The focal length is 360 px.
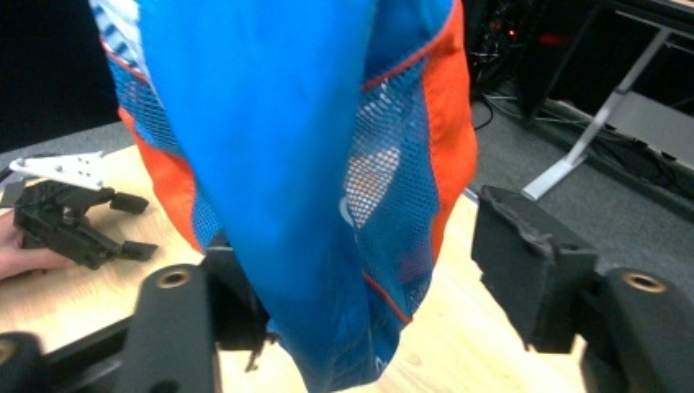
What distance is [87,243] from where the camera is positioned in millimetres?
367

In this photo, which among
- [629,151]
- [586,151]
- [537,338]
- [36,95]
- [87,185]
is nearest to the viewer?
[537,338]

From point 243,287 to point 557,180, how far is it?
1720mm

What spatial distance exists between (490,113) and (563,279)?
2.027 metres

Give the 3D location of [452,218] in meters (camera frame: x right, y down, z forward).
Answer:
(0.159, 0.034, 0.533)

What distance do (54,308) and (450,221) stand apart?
50.3 centimetres

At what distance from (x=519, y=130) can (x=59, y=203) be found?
1914mm

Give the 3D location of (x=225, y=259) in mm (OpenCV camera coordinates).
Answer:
(-25, 13, 73)

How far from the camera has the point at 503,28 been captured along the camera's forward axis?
5.791 ft

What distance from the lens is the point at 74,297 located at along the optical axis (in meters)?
0.398

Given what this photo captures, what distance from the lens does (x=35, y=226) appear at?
35.4 cm

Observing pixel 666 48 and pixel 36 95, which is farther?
pixel 666 48

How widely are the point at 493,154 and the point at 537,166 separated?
204mm

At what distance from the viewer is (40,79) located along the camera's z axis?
98.7 cm

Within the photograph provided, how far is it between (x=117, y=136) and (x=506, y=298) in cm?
149.0

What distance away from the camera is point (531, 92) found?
1734mm

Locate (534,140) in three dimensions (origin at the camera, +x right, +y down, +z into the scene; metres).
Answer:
(0.942, -0.281, 1.776)

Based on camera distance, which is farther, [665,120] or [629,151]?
[629,151]

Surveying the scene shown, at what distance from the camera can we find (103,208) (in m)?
0.486

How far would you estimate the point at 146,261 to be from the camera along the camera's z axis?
1.426 ft

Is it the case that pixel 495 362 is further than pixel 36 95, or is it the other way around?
pixel 36 95

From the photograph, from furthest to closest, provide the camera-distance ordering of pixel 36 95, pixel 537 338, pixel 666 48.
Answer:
pixel 666 48
pixel 36 95
pixel 537 338

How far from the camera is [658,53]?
1.316 m
